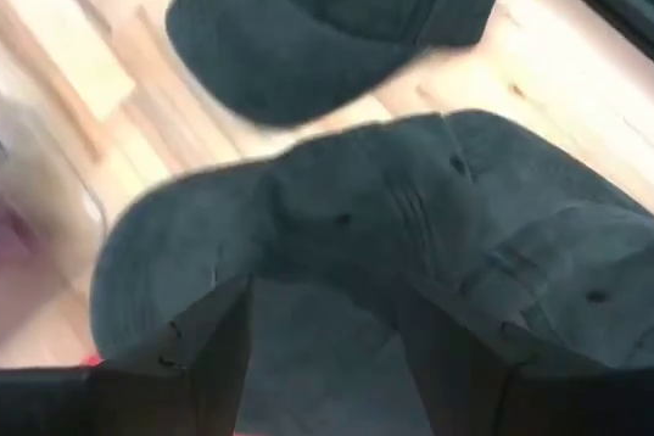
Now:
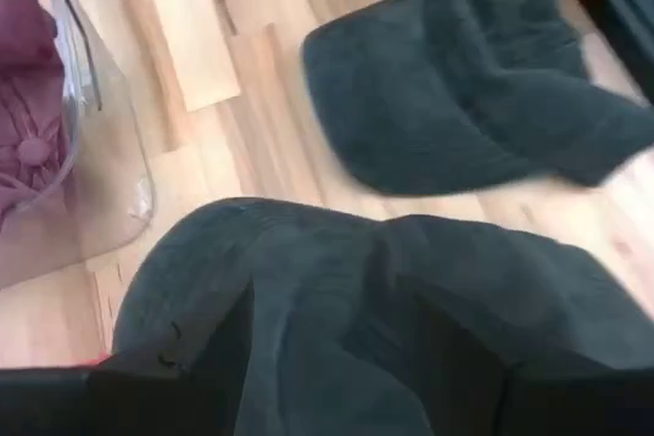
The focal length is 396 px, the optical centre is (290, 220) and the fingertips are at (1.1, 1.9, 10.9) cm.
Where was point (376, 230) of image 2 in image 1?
[270, 169]
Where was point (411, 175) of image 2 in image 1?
[304, 101]
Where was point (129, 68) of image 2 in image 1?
[34, 98]
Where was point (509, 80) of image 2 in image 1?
out of view
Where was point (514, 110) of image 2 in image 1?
[363, 3]
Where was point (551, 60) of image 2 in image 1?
out of view
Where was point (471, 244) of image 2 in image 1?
[353, 151]
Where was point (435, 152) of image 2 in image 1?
[315, 72]
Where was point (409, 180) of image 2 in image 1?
[305, 106]
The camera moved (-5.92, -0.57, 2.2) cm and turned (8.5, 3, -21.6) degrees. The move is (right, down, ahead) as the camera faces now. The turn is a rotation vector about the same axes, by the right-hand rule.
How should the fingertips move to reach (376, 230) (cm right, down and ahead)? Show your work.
In image 1: (270, 169)
Lens distortion: small
Corrected for the turn = (270, 169) rotated by (-8.5, -3, 21.6) degrees = (259, 219)
Disparity in x = 259 - 376 = -117 px
Pixels from centre = 259 - 290 = -31 px
Depth = (focal length * move right - pixels from centre * move ahead) / disparity = (396 * (-5.92) - (-31) * 2.2) / (-117) = (-2344.32 - (-68.2)) / (-117) = -2276.12 / (-117) = 19.5 cm
Right of the camera = (x - centre x) * depth / focal length = (376 - 290) * 19.5 / 396 = 4.2 cm
Down from the camera = (y - centre y) * depth / focal length = (230 - 220) * 19.5 / 396 = 0.5 cm
Offset = (right, down, depth) - fingertips = (4.2, 0.5, 19.5) - (1.1, 1.9, 10.9) = (3.1, -1.4, 8.6) cm
Is that point where the fingertips would close? no
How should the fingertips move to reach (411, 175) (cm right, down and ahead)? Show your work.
In image 1: (304, 101)
Lens distortion: small
Corrected for the turn = (304, 101) rotated by (-8.5, -3, 21.6) degrees = (314, 171)
Disparity in x = 314 - 411 = -97 px
Pixels from centre = 314 - 290 = 24 px
Depth = (focal length * move right - pixels from centre * move ahead) / disparity = (396 * (-5.92) - 24 * 2.2) / (-97) = (-2344.32 - 52.8) / (-97) = -2397.12 / (-97) = 24.7 cm
Right of the camera = (x - centre x) * depth / focal length = (411 - 290) * 24.7 / 396 = 7.5 cm
Down from the camera = (y - centre y) * depth / focal length = (175 - 220) * 24.7 / 396 = -2.8 cm
Offset = (right, down, depth) - fingertips = (7.5, -2.8, 24.7) - (1.1, 1.9, 10.9) = (6.4, -4.7, 13.8) cm
Is that point where the fingertips would close? no
